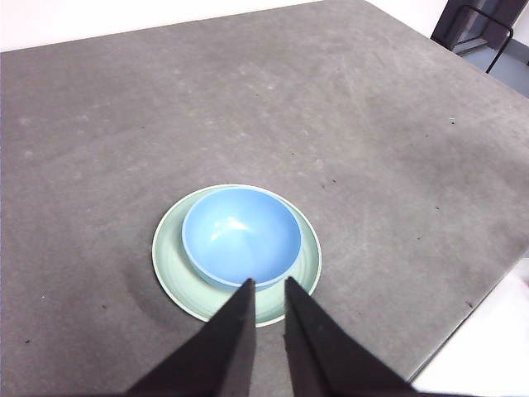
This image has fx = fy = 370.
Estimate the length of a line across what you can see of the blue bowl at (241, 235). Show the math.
Actual size ≈ 14.0 cm
Opposite edges: (182, 235), (301, 239)
Size in pixels = sqrt((301 - 182)^2 + (239 - 235)^2) = 119 px
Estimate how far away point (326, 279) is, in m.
0.467
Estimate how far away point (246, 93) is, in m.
0.696
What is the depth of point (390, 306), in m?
0.457
